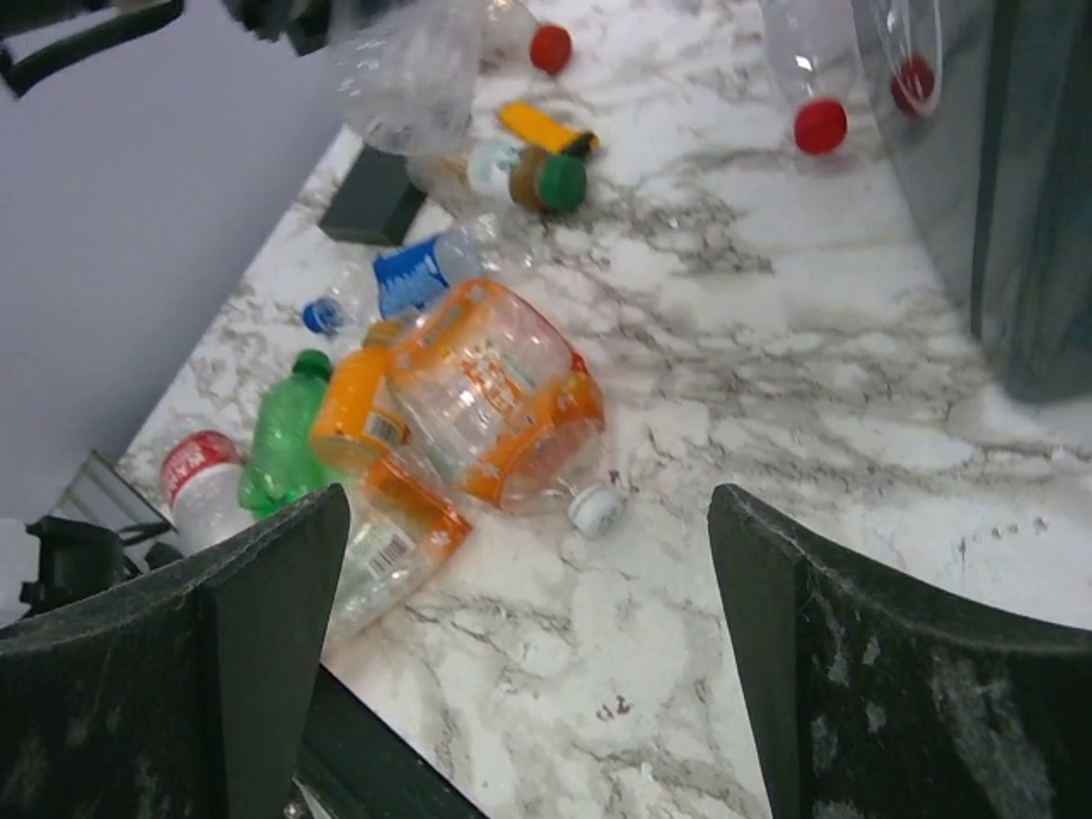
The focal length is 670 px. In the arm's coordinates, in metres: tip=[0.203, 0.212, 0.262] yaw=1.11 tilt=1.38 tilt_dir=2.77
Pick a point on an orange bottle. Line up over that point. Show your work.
Orange bottle: at (359, 427)
Spot straight below the gripper: (751, 655)
Gap right in the image ≈ -0.237 m
Gap up in the image ≈ 0.162 m
Image right, in the arm's axes = (cos(yaw), sin(yaw)) = (cos(1.11), sin(1.11)) = (0.445, 0.896)
Image up, in the arm's axes = (-sin(yaw), cos(yaw)) = (-0.896, 0.445)
Move = gap right × image right + gap up × image up = -0.237 × (0.445, 0.896) + 0.162 × (-0.896, 0.445) = (-0.251, -0.140) m
Goal = tip + move = (0.203, 0.212) + (-0.251, -0.140) = (-0.048, 0.072) m
Distance to move = √((-0.251)² + (-0.140)²) = 0.287 m
Lined up before the move (within 0.02 m)? 0.287 ≥ 0.02, so no
